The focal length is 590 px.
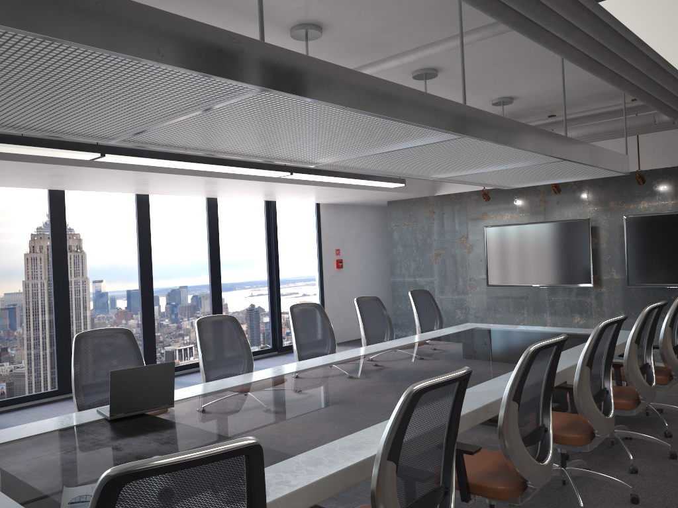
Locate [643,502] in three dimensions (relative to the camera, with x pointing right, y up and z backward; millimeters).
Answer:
(1862, -1522, -3594)

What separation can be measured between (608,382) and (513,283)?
17.3 feet

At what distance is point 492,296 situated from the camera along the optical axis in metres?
9.26

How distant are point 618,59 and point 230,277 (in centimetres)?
652

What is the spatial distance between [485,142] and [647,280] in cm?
488

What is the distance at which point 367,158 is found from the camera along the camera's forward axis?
439 centimetres

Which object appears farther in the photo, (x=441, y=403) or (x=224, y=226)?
(x=224, y=226)

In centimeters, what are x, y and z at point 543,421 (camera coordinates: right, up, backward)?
(105, -86, -302)

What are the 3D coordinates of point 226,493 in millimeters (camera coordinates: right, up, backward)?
(-295, -630, -1542)

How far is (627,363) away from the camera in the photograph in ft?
13.6

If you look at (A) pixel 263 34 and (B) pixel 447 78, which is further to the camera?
(B) pixel 447 78

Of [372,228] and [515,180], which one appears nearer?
[515,180]

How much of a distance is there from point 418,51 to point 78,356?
3326 millimetres

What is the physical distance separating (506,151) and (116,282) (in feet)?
18.1

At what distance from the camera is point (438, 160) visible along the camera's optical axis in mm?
4646

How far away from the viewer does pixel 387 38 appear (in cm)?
478

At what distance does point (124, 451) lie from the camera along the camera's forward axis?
8.81ft

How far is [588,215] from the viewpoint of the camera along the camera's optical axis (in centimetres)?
824

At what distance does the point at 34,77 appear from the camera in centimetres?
219

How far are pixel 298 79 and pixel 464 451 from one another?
1.88 meters

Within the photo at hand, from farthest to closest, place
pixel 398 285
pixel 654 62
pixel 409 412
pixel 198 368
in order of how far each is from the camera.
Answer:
pixel 398 285 → pixel 198 368 → pixel 654 62 → pixel 409 412

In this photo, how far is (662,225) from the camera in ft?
24.6

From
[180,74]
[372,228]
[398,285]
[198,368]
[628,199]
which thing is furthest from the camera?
[372,228]
